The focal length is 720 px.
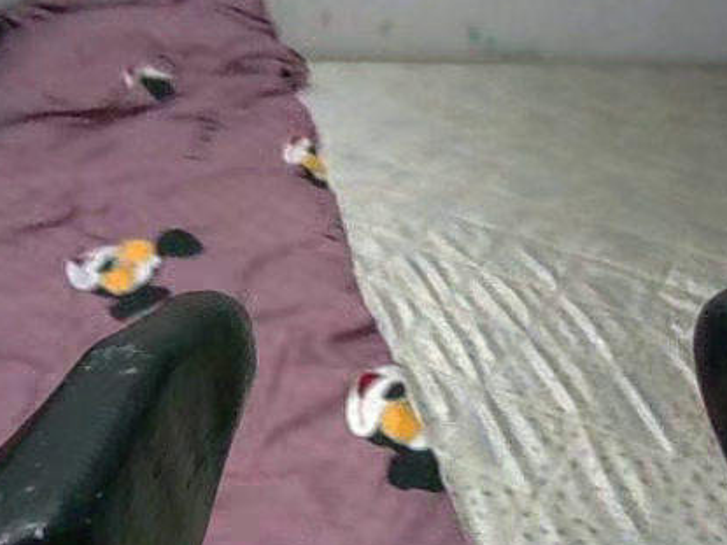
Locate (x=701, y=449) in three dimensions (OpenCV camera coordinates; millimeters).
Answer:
(285, 150, 574)

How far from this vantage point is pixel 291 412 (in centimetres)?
56.5

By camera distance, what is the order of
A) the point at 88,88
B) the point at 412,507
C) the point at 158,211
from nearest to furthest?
the point at 412,507, the point at 158,211, the point at 88,88

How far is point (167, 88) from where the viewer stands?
1.038 meters

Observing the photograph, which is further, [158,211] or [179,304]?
[158,211]

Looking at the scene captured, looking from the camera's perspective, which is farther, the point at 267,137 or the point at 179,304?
the point at 267,137

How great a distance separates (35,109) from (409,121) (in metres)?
0.518

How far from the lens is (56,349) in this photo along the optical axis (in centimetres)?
63.3

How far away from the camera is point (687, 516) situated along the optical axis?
517 millimetres

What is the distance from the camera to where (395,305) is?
2.374ft

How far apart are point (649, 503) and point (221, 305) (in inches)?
20.45

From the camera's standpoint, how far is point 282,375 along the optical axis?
59.9cm

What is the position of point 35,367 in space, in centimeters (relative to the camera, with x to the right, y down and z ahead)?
(-26.9, 7.9, 61.3)

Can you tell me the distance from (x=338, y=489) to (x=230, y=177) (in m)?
0.486

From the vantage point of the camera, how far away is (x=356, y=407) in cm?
57.2

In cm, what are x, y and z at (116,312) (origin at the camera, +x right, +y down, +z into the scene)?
(-22.4, 3.7, 67.4)

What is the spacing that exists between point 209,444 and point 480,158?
97.8cm

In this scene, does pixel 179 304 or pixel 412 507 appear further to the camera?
pixel 412 507

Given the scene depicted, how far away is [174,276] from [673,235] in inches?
23.70

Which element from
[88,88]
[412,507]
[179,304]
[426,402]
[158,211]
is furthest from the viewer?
[88,88]

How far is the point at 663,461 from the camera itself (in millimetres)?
561

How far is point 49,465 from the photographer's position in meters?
0.063

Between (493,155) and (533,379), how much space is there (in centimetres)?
49.1
